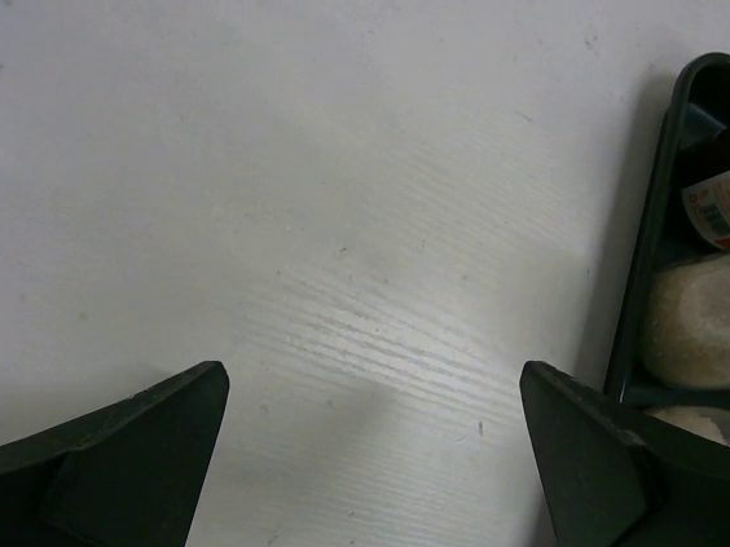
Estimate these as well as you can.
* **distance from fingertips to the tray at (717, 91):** 0.267 m
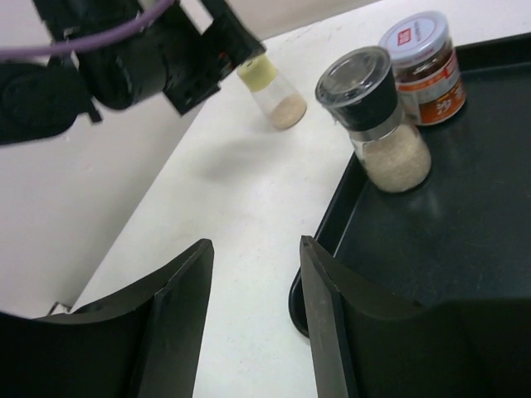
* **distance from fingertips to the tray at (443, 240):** 0.201 m
